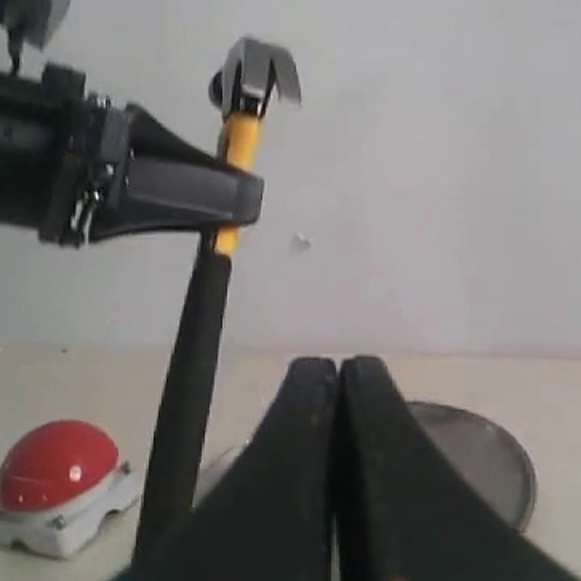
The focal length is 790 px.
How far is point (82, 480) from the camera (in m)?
0.588
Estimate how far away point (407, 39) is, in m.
0.690
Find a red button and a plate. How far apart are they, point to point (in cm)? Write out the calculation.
Red button: pixel (58, 463), depth ≈ 58.9 cm
Plate: pixel (488, 458), depth ≈ 56.9 cm
Difference across the image ≈ 31.5 cm
Depth difference = 58.9 - 56.9 = 2.0 cm
Distance = √(difference across the image² + depth difference²) = √(31.5² + 2.0²) = 31.6 cm
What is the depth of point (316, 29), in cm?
72.5
